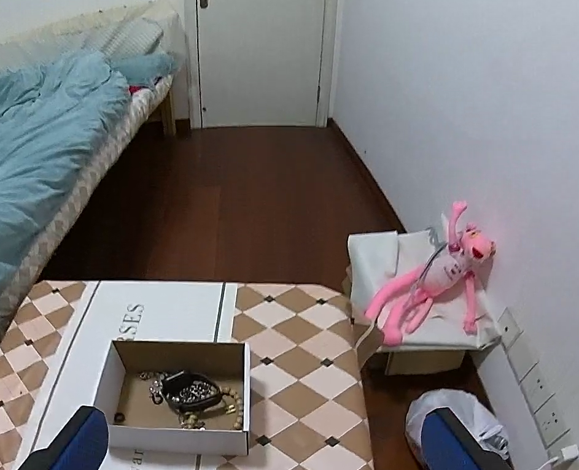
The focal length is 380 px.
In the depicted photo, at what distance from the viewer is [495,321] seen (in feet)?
2.821

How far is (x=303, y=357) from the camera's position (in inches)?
20.17

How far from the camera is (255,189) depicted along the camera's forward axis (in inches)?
71.98

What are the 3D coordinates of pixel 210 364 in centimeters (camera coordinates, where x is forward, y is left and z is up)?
(45.9, 10.2, -16.5)

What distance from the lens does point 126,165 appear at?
6.679 feet

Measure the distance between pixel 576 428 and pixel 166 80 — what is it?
222.9 cm

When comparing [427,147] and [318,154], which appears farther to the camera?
[318,154]

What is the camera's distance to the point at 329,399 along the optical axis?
1.505 ft

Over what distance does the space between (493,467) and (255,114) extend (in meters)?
2.650

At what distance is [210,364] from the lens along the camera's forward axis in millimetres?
461

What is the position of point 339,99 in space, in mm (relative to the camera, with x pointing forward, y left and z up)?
(2362, -329, 894)

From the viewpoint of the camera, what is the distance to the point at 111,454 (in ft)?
1.189

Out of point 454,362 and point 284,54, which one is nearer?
point 454,362

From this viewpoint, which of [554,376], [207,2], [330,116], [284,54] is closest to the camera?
[554,376]

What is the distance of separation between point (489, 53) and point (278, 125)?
1.907m

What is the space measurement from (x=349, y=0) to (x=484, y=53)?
141.4 centimetres

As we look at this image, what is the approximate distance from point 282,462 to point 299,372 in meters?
0.133

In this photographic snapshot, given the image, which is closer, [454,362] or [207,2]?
[454,362]

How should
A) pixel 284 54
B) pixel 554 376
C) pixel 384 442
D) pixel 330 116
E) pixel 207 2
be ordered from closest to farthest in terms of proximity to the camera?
1. pixel 554 376
2. pixel 384 442
3. pixel 207 2
4. pixel 284 54
5. pixel 330 116

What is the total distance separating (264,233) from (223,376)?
1.087m

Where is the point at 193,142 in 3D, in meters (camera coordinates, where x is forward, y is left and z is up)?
(2.313, 0.593, 0.602)

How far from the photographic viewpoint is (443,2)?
100.5 cm

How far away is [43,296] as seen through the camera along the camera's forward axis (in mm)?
571
